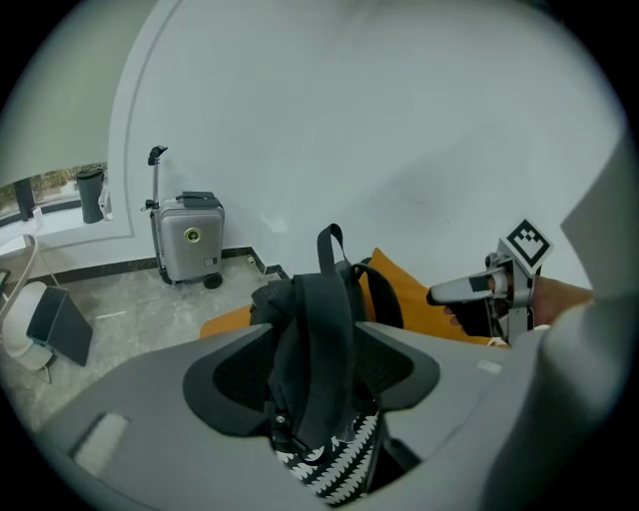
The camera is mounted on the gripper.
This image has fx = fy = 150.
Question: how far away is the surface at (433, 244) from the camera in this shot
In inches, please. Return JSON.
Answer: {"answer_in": 20.7}

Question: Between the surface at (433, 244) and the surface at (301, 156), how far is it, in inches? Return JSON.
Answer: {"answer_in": 36.7}

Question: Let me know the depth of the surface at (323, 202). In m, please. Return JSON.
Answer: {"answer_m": 0.852}

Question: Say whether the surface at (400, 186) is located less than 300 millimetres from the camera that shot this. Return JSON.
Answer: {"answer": false}

